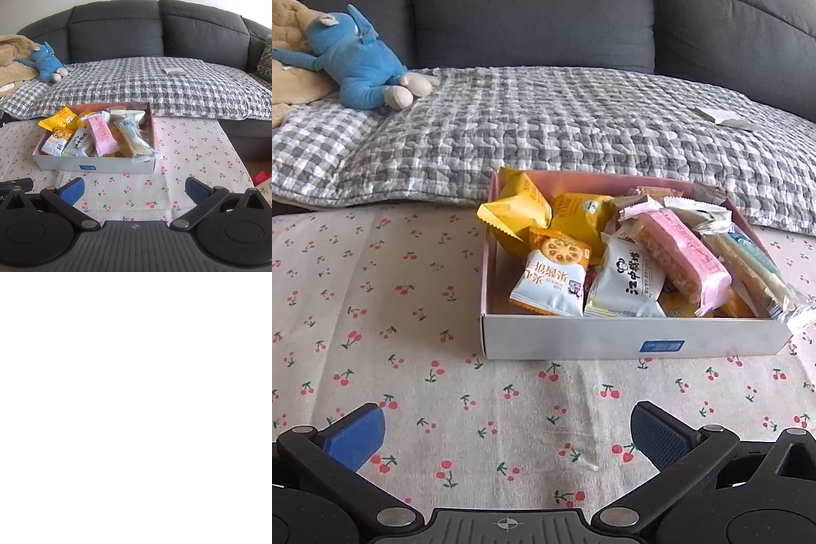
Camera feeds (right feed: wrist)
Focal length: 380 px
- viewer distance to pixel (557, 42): 0.734 m.
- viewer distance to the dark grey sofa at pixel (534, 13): 0.702 m.
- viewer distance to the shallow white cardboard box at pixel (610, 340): 0.250 m.
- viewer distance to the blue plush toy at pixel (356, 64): 0.560 m.
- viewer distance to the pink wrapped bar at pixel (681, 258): 0.256 m.
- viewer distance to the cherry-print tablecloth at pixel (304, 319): 0.278 m.
